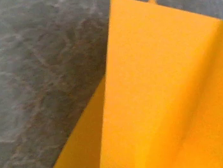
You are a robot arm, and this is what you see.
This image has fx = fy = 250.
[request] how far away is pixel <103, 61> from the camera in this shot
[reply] 10.7 centimetres
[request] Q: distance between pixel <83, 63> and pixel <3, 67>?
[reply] 3.2 centimetres
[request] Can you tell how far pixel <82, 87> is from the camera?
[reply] 9.9 centimetres
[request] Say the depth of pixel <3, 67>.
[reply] 7.6 centimetres
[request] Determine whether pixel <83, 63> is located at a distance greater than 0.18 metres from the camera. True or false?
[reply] false
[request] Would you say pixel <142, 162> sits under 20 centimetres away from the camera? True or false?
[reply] true
